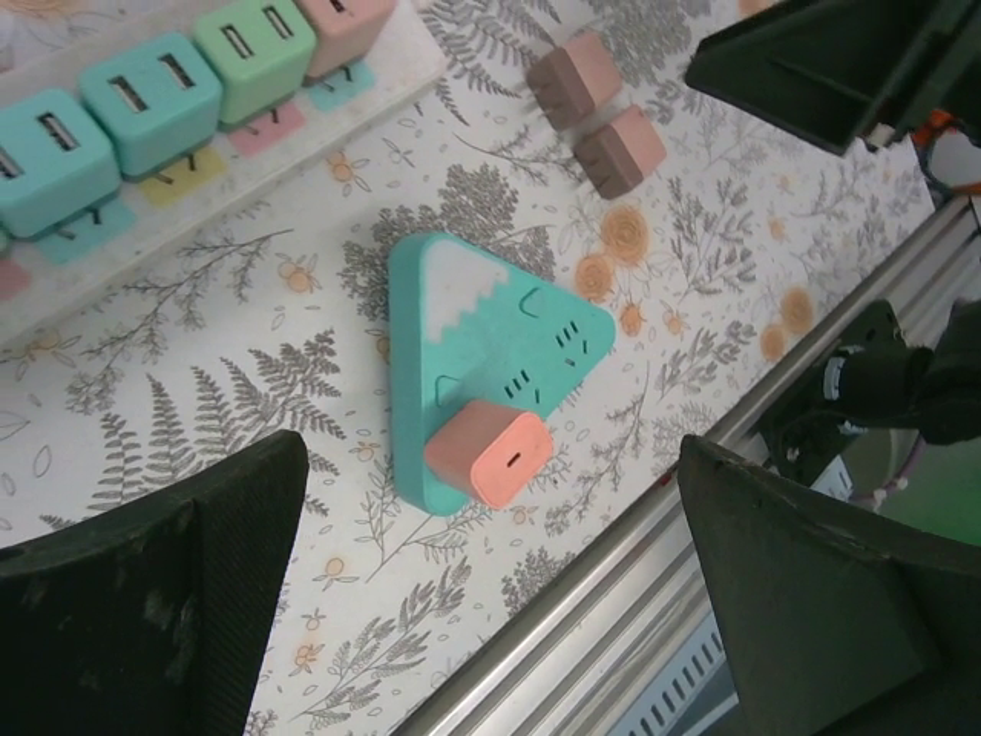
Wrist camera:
Operator: Is 7.3 in forward too far, in the sense that the gripper's fingertips would go past the socket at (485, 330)?
Robot: Yes.
Operator: The white power strip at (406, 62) stays where it is. Does the socket need to move up or down in the image to get there?
Robot: up
Operator: Does the gripper have to shift right to be in line with the white power strip, which stays put?
Robot: No.
Operator: If the camera-carrying gripper advances 15 in, do the fingertips travel past the point even with the white power strip?
Robot: Yes.
